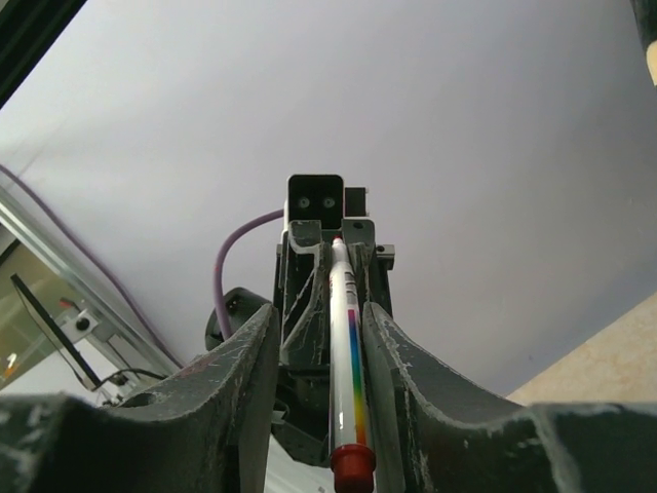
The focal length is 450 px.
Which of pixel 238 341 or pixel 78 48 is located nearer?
pixel 238 341

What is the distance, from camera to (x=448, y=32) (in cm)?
63.8

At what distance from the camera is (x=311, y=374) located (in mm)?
241

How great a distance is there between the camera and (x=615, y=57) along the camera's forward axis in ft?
2.043

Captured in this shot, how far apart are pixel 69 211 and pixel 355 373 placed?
2.672 ft

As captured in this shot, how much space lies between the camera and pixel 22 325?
381.4 centimetres

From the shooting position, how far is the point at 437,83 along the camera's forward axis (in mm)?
659

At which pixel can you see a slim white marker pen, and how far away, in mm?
(345, 344), 134 mm

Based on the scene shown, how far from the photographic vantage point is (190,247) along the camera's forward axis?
776mm

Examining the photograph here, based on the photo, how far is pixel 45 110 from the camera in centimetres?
73.7

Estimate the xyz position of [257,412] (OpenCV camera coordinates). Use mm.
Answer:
(-14, 33, 88)

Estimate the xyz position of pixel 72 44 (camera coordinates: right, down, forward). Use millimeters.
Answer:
(-405, -319, 701)

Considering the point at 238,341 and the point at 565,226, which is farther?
the point at 565,226

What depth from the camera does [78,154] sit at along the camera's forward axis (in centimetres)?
75.2

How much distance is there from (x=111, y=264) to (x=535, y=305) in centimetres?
74.7

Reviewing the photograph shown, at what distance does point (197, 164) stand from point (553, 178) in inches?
22.32

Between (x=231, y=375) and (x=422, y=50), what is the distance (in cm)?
66.4

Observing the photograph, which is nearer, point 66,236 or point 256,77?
point 256,77
